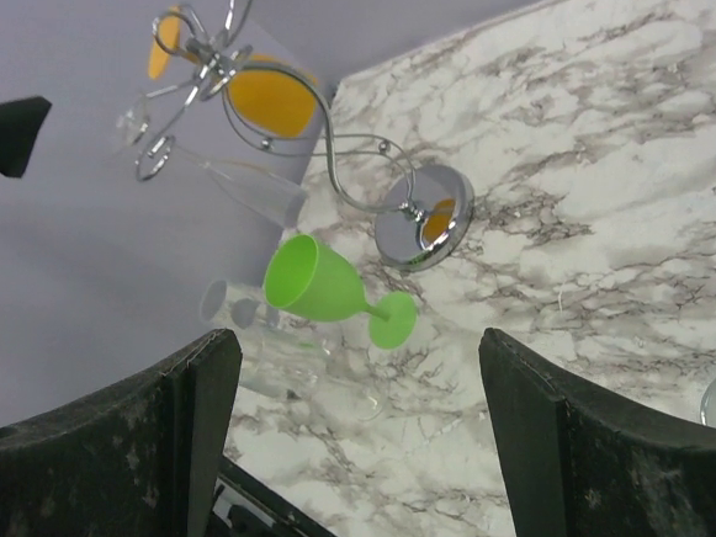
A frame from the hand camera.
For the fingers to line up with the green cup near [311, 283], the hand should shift 0.055 meters left.
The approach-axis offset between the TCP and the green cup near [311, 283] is 0.216 meters.
